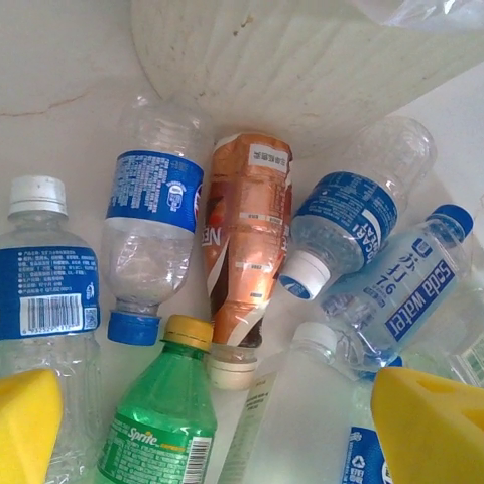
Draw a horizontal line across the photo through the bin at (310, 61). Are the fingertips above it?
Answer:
no
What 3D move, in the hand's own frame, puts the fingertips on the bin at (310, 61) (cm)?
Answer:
right: 4.6 centimetres, up: 6.8 centimetres, forward: 14.0 centimetres
